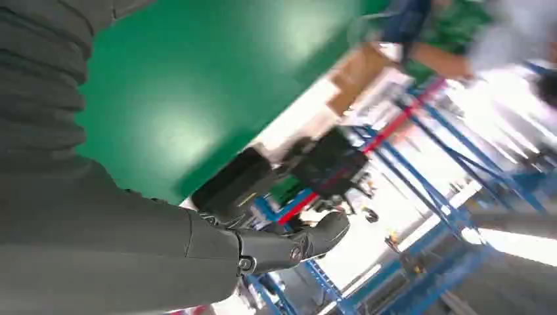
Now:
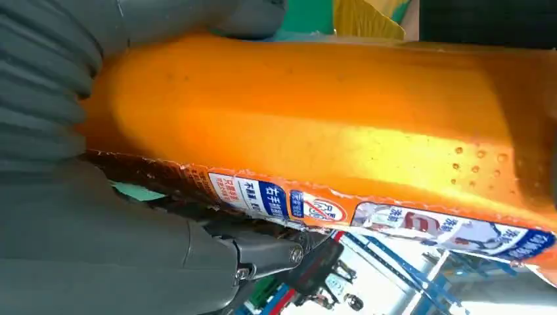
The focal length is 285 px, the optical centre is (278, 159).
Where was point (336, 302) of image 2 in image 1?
[353, 213]
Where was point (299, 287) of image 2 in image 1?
[321, 192]
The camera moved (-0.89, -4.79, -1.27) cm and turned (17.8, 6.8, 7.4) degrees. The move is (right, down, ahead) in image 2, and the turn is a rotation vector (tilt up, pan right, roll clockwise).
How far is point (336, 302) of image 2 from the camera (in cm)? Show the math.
Match in image 1: (353, 213)
Lens distortion: small
Without the rotation = (353, 213) rotated by (-17.8, -6.8, -7.4) degrees = (337, 301)
Disparity in x = 337 - 336 = 1 px, too small to triangulate
Depth by eye ≈ 357.1 cm
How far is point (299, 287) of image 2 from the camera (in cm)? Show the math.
Match in image 1: (321, 192)
Lens distortion: small
Without the rotation = (321, 192) rotated by (-17.8, -6.8, -7.4) degrees = (299, 283)
Disparity in y = 283 - 287 = -4 px, too small to triangulate
Depth by eye ≈ 169.1 cm
